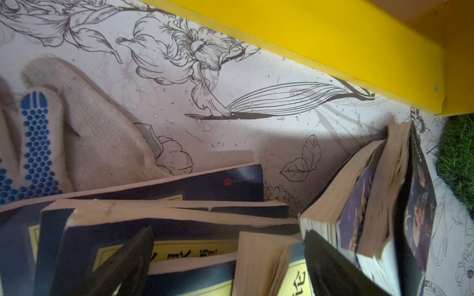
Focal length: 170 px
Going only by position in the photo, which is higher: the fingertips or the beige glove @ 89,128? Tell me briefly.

The beige glove @ 89,128 is higher in the photo.

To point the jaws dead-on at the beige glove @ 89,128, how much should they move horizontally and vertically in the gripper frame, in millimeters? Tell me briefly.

Go 104 mm to the left and 41 mm up.

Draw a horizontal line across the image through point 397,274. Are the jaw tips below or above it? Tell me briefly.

The jaw tips appear above point 397,274 in the image.

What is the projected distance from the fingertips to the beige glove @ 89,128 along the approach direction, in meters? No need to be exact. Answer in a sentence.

The approach-axis offset between the TCP and the beige glove @ 89,128 is 0.06 m.

